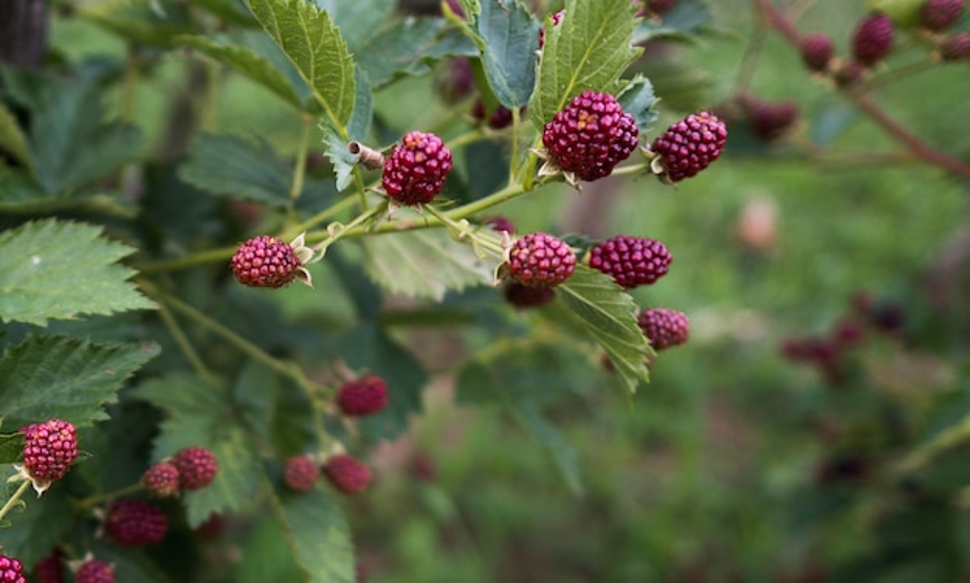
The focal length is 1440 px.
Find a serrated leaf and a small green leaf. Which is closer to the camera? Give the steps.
Serrated leaf: pixel (425, 264), depth ≈ 40.2 cm
Small green leaf: pixel (608, 321), depth ≈ 33.9 cm
Depths: 33.9 < 40.2
Answer: small green leaf
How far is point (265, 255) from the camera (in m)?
0.322
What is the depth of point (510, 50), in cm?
34.7
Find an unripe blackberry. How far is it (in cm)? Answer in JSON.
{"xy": [591, 135], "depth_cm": 31.7}
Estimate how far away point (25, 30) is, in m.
0.452
